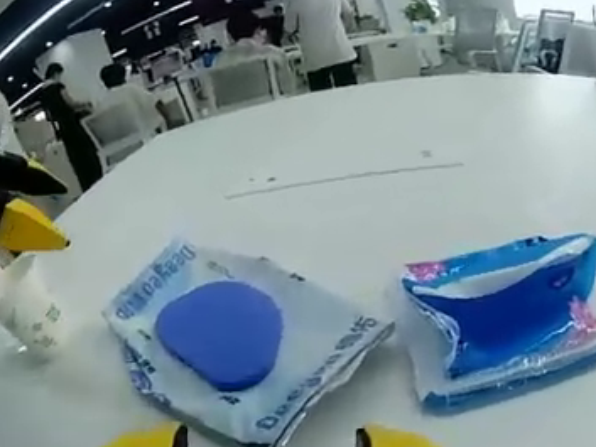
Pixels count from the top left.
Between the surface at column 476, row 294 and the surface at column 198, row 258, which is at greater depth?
the surface at column 198, row 258

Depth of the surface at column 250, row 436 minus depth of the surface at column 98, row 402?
-2.3 inches

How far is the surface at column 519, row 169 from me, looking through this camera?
13.3 inches

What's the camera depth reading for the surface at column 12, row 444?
6.7 inches

